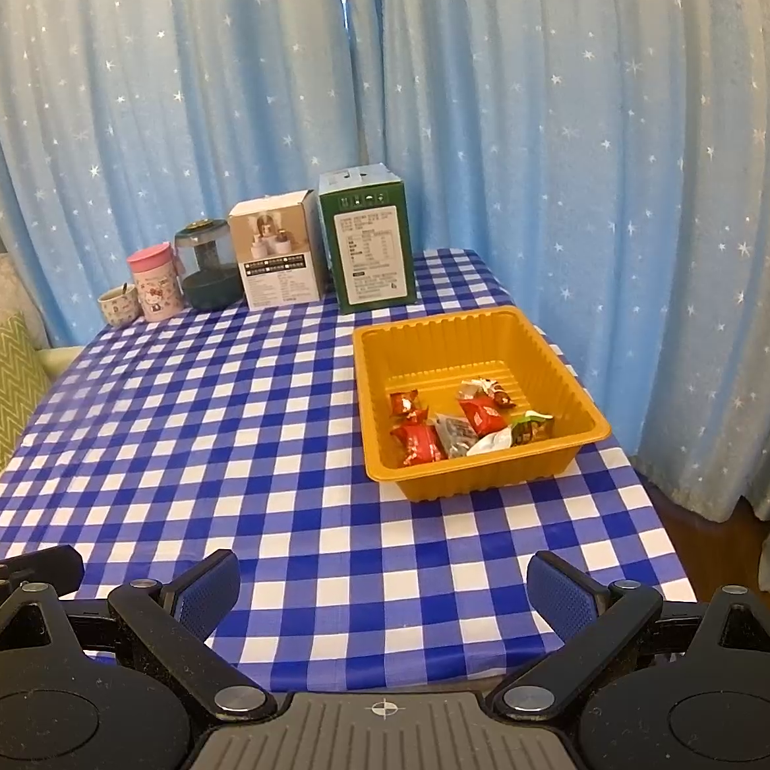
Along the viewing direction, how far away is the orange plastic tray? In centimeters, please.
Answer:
60.4
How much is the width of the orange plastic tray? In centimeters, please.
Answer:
21.7
